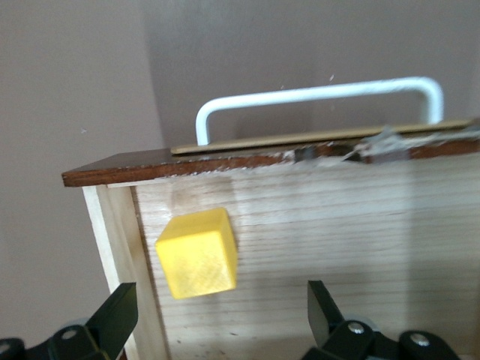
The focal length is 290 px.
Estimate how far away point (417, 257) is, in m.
0.256
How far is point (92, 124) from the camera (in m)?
0.332
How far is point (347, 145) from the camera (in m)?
0.168
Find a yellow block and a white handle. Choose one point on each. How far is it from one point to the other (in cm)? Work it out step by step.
Yellow block: at (196, 247), depth ~ 19.5 cm
White handle: at (425, 85), depth ~ 21.1 cm
Difference across the image ~ 20.2 cm
Depth difference = 21.1 - 19.5 = 1.6 cm
Straight-line distance = sqrt(difference across the image**2 + depth difference**2) = sqrt(20.2**2 + 1.6**2) = 20.3 cm
